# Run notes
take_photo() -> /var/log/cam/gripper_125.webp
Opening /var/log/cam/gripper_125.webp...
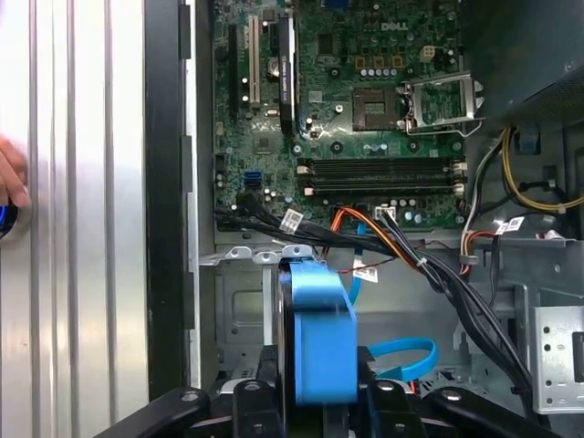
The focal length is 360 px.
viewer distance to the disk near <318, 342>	4.5 in
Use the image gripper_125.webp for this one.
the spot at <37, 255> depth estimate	14.6 in
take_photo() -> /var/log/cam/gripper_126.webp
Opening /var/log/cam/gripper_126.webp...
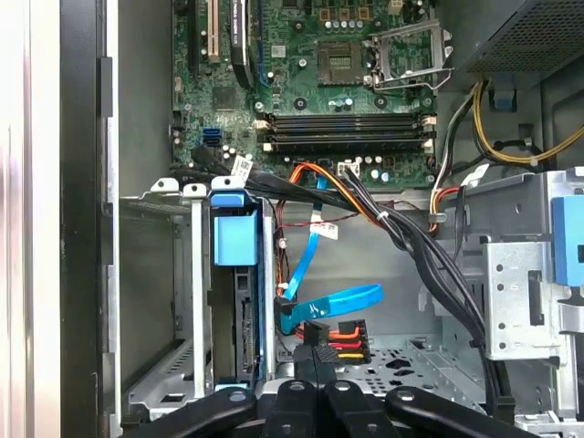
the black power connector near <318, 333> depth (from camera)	6.6 in
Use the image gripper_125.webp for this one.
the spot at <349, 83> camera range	14.0 in
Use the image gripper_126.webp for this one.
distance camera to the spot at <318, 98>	13.3 in
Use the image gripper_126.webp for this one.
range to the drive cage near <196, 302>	7.7 in
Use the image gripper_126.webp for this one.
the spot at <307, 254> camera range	11.0 in
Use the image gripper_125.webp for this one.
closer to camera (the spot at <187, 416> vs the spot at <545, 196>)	the spot at <187, 416>
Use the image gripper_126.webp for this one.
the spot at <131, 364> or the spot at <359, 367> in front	the spot at <131, 364>
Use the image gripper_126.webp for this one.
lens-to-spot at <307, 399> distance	4.1 in
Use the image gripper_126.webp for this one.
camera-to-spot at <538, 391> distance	7.9 in
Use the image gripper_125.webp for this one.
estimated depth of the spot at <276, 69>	13.7 in
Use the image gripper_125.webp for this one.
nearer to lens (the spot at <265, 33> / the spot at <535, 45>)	the spot at <535, 45>
